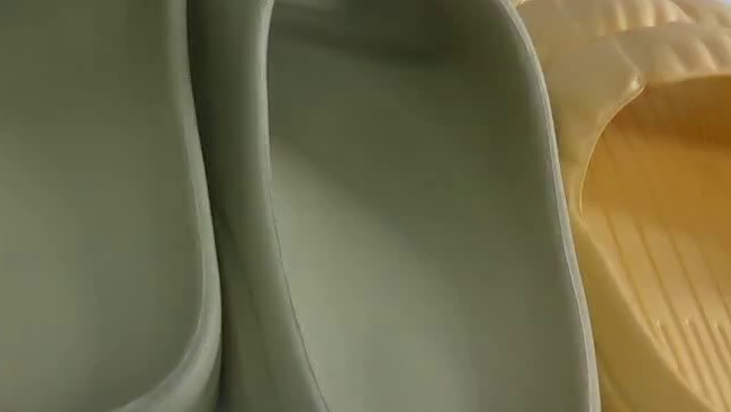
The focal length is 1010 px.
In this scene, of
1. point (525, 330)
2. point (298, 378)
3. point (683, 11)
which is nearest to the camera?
point (298, 378)

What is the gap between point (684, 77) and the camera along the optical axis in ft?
0.990

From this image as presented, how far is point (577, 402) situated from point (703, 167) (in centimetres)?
14.3

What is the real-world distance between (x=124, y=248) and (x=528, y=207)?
0.358 ft

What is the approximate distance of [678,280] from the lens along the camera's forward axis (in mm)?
310

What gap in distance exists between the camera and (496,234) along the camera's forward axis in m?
0.280

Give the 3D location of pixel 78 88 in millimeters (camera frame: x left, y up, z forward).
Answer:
(75, 31, 262)

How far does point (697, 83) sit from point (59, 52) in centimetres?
19.6

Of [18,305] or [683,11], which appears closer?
[18,305]

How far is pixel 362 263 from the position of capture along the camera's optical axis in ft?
0.875

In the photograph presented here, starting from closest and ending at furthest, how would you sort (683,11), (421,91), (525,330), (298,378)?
(298,378)
(525,330)
(421,91)
(683,11)

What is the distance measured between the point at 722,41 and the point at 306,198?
13.4 centimetres

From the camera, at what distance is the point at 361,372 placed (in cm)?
24.0

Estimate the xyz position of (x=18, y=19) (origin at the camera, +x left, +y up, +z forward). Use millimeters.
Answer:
(94, 51, 269)

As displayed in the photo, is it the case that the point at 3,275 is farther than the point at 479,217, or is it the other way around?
the point at 479,217

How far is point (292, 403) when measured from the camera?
212 mm

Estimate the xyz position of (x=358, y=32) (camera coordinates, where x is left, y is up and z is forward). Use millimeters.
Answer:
(2, 52, 307)

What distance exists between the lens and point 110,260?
0.774 feet

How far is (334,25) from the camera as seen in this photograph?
30.3cm

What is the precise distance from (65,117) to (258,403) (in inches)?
3.75

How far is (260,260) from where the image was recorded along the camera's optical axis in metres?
0.228

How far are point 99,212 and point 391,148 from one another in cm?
9.2

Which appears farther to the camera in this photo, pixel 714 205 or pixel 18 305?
pixel 714 205
